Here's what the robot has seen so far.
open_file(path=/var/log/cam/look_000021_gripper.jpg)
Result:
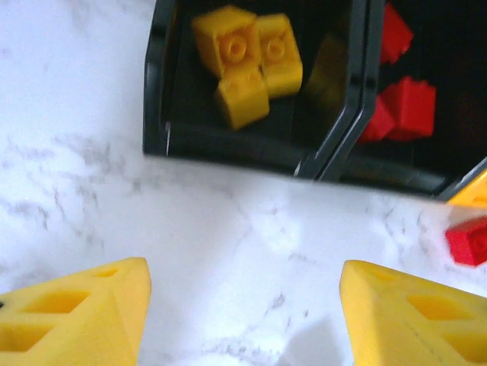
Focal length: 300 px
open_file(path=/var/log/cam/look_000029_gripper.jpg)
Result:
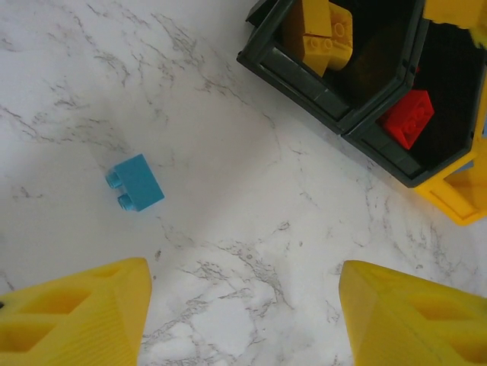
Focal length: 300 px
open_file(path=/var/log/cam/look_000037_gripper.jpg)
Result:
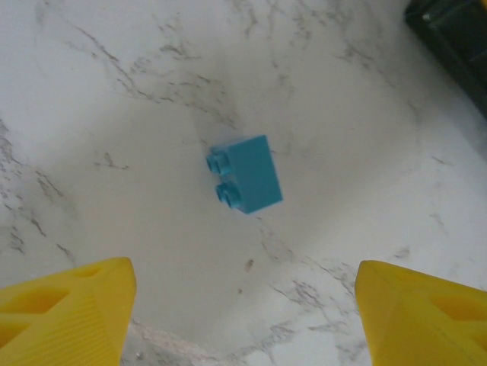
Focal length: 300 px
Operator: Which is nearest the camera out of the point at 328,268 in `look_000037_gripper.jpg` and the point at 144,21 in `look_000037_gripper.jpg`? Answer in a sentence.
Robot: The point at 144,21 in `look_000037_gripper.jpg` is closest.
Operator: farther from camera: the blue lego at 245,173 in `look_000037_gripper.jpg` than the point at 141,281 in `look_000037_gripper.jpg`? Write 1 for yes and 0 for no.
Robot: 0
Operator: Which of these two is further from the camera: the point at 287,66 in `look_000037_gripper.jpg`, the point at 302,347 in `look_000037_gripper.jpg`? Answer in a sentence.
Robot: It would be the point at 302,347 in `look_000037_gripper.jpg`.
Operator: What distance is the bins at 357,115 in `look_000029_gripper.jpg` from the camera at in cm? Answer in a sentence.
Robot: It's 26 centimeters away.
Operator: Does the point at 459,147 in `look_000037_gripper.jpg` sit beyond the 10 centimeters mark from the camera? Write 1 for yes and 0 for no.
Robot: 1
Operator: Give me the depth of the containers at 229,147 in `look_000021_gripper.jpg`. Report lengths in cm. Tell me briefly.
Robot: 20 centimeters from the camera.
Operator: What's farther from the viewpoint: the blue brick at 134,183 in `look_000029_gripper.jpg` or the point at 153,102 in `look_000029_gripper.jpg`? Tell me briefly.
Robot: Probably the point at 153,102 in `look_000029_gripper.jpg`.
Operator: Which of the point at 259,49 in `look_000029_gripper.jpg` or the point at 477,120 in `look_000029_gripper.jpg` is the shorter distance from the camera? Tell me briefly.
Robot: The point at 259,49 in `look_000029_gripper.jpg`, it seems.
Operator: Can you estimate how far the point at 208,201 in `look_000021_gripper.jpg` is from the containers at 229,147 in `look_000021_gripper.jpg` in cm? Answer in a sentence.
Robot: They're about 5 centimeters apart.
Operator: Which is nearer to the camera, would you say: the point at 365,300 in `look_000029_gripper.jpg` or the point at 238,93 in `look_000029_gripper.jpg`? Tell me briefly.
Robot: Closer: the point at 365,300 in `look_000029_gripper.jpg`
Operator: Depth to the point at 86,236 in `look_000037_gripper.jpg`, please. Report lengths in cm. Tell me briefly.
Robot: 14 centimeters, roughly.
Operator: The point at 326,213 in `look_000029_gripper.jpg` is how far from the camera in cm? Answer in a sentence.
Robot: I'd say 30 centimeters.
